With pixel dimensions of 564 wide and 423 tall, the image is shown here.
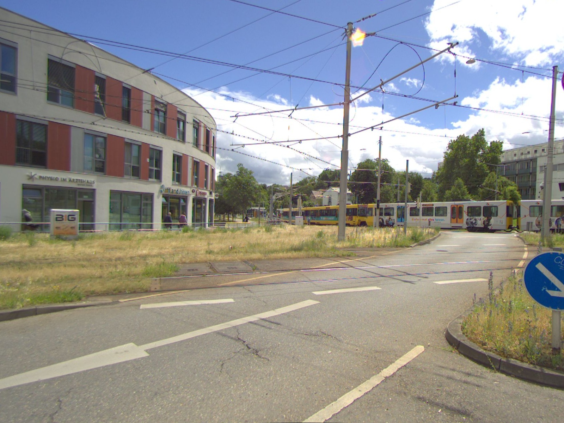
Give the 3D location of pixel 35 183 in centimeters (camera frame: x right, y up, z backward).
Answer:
(-1514, 163, -2263)

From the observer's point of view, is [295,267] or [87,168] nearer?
[295,267]

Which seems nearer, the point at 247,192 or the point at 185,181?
the point at 185,181

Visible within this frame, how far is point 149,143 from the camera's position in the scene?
98.2ft

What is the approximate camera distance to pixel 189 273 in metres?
8.43

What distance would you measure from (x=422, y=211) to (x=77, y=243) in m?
38.0

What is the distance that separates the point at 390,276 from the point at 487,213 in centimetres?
3486

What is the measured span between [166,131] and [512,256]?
94.1ft

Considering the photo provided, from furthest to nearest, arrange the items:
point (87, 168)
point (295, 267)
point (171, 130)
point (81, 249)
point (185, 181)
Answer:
point (185, 181) > point (171, 130) > point (87, 168) > point (81, 249) > point (295, 267)

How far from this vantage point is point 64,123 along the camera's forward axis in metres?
23.7

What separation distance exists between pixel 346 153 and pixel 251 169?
31.4 metres

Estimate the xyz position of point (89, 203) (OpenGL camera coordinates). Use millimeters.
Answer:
(-13523, 566, -25580)

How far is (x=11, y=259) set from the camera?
405 inches

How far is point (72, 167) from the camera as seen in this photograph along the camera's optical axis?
79.6ft

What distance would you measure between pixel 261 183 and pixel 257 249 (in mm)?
33339

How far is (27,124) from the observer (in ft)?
73.0

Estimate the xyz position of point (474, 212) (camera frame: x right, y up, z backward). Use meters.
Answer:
(22.95, -0.06, -39.80)

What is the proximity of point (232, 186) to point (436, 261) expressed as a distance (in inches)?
1778

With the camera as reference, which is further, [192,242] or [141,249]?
[192,242]

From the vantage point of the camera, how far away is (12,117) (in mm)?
21489

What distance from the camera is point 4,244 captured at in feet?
46.7

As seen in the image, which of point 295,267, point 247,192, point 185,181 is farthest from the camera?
point 247,192

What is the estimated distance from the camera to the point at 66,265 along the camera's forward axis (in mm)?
8729
